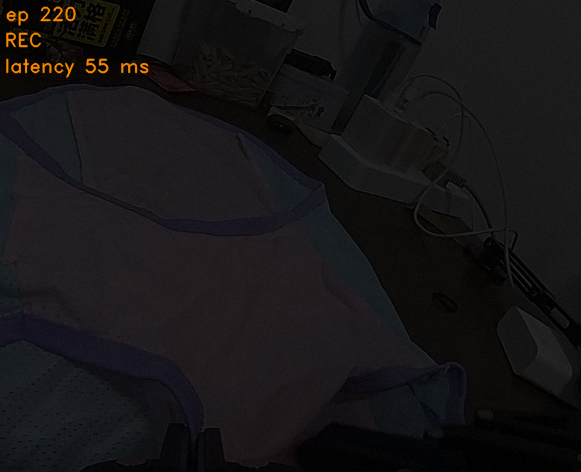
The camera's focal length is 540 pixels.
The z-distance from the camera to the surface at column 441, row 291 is 16.6 in.
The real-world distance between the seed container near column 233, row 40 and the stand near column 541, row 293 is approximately 15.7 in.
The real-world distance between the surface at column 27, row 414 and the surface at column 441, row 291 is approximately 13.5 in.
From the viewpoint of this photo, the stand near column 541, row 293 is 18.2 in away.
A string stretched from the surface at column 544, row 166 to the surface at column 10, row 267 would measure 37.0 in.
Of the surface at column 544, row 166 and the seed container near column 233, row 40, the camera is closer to the seed container near column 233, row 40.
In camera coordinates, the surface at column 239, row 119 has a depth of 21.8 in.
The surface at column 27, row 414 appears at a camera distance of 5.7 in.
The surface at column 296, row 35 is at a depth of 22.5 in.
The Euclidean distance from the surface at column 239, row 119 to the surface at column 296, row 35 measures 4.8 in.
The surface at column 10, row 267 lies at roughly 7.7 in from the camera.
